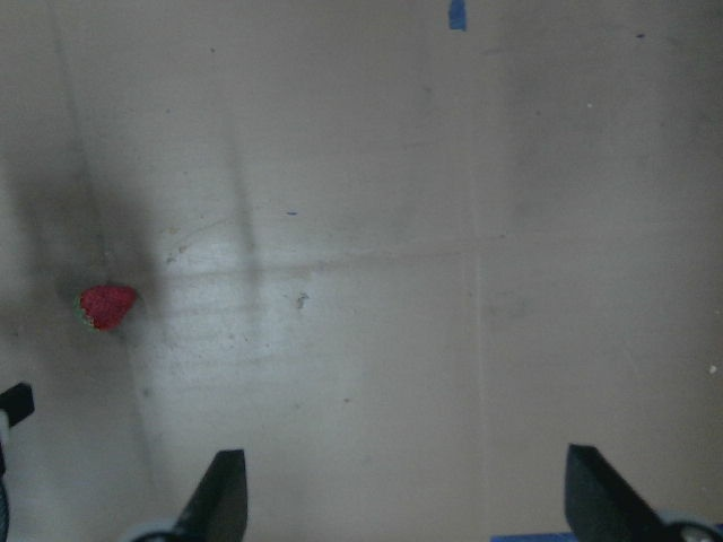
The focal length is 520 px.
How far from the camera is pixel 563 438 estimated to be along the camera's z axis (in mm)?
407

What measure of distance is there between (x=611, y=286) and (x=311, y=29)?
0.27 metres

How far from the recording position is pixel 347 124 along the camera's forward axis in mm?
358

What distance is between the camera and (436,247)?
1.232ft

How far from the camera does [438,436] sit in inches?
16.20

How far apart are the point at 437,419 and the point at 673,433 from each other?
0.18 metres

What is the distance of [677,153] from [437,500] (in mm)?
315

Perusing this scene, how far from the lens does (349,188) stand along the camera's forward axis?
368mm

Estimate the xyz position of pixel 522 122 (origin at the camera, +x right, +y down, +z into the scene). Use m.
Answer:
(0.107, -0.101, 0.353)

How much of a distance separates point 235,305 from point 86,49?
202mm

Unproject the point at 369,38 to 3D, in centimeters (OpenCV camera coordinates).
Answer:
(0.5, -15.4, 34.4)

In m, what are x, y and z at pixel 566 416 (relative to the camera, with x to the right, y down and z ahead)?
(0.156, 0.110, 0.403)

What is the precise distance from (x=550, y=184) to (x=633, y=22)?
11.3cm

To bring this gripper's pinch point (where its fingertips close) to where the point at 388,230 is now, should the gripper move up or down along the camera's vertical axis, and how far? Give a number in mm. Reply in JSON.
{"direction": "up", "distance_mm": 88}

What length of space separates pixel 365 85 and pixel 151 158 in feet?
0.52

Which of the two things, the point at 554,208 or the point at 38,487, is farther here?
the point at 38,487

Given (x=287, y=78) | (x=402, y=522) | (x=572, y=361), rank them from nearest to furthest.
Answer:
1. (x=287, y=78)
2. (x=572, y=361)
3. (x=402, y=522)

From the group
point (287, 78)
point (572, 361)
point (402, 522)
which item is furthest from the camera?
point (402, 522)

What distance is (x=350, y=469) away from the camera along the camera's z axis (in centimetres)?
42.2

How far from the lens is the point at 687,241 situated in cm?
36.7

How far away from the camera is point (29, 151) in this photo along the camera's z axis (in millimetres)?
372

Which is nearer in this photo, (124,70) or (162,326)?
(124,70)

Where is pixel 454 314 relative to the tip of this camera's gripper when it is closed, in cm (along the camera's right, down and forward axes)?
(5.5, -2.7, 22.7)

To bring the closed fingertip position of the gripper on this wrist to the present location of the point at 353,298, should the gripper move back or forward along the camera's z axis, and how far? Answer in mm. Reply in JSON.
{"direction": "forward", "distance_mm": 227}

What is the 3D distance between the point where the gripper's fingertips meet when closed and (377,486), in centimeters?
28.8

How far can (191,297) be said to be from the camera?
0.39 m

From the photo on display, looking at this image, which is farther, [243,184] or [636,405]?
[636,405]
